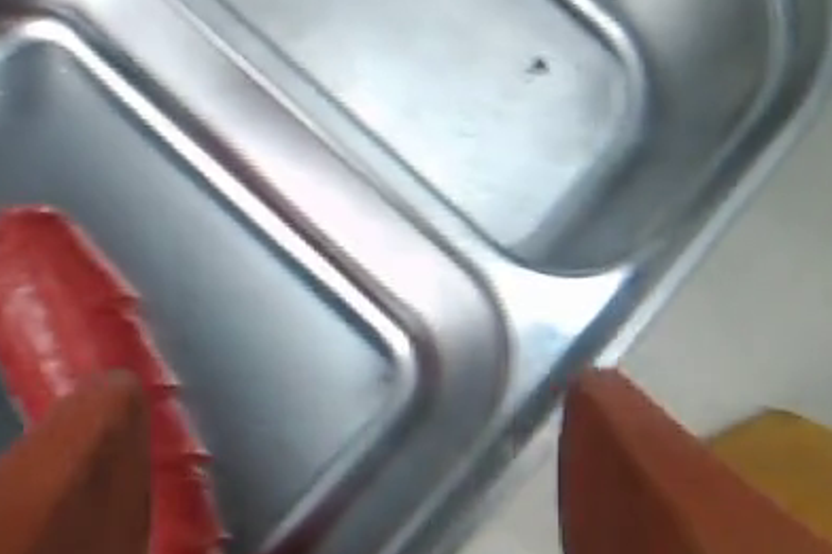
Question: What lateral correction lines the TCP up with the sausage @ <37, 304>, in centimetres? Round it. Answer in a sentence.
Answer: To be in line with the sausage @ <37, 304>, the fingertips should slide 6 centimetres left.

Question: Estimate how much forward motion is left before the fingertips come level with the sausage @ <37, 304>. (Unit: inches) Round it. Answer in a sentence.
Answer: The approach-axis offset between the TCP and the sausage @ <37, 304> is 3 inches.

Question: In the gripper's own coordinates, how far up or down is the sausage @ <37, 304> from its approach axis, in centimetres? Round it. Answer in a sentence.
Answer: The TCP, moving up or down in the tool frame to center on the sausage @ <37, 304>, needs to go 2 centimetres down.

